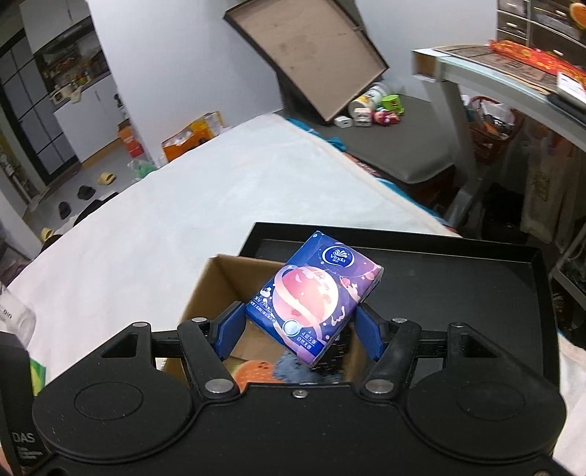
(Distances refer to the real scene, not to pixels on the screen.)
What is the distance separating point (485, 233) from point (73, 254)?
99.1cm

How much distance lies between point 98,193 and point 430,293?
201.7 centimetres

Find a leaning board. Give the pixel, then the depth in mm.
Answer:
(311, 55), 600 mm

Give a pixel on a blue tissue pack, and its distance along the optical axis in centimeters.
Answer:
[314,298], 12.2 centimeters

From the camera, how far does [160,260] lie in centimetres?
40.6

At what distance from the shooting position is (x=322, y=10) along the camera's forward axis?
0.58m

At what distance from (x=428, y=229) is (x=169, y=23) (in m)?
1.48

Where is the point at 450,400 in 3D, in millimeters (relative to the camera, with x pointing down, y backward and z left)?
(35, -46, -33)

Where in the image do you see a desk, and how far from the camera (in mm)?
(488,77), 198 mm

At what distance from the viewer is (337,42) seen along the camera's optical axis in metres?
0.62

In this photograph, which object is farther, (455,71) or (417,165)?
(417,165)

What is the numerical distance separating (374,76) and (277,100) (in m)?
0.95

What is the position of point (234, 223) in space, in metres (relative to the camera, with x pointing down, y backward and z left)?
(-0.030, -0.428, 0.105)

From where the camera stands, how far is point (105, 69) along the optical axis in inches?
65.59

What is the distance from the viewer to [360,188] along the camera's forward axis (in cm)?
42.2

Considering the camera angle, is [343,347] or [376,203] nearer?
[343,347]

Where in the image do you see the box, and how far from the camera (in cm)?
(216,289), 25.8 cm

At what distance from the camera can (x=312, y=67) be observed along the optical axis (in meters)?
0.60

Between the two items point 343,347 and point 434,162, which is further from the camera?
point 434,162

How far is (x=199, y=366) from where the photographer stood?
0.06 m

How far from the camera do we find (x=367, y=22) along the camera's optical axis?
0.69 m
